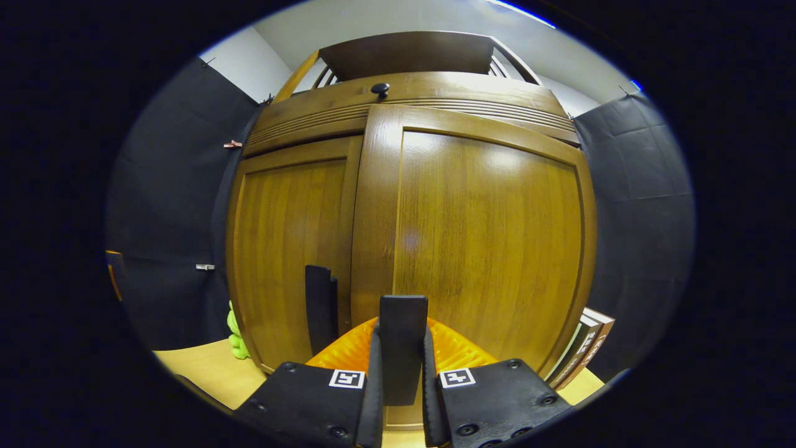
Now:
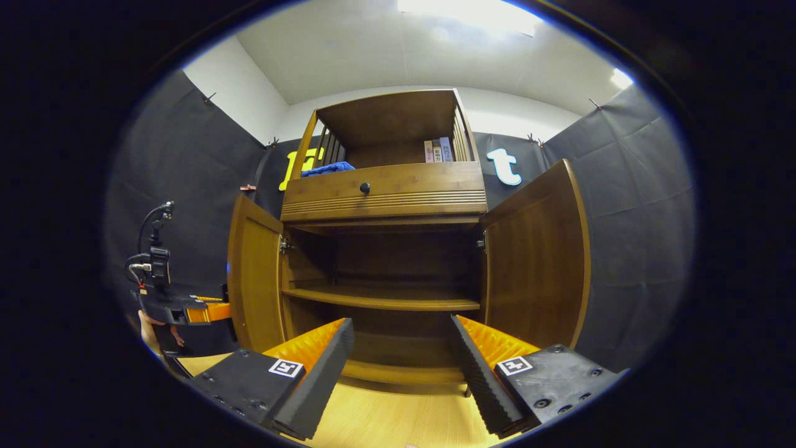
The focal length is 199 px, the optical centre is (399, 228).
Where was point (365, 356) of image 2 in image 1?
hidden
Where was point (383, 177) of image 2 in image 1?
[409, 82]
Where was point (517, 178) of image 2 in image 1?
hidden
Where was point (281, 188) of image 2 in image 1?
hidden
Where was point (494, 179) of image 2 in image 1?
hidden
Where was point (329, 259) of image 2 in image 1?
hidden
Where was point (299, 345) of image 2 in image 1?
on the gripper
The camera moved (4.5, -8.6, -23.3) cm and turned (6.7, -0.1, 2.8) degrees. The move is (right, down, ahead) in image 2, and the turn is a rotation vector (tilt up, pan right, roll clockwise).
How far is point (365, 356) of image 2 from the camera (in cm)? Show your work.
Same point in image 1: hidden, so can't triangulate
Depth ≈ 54.4 cm
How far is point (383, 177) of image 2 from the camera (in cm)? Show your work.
Same point in image 1: (409, 82)
Lens distortion: too large to triangulate
Depth ≈ 49.8 cm
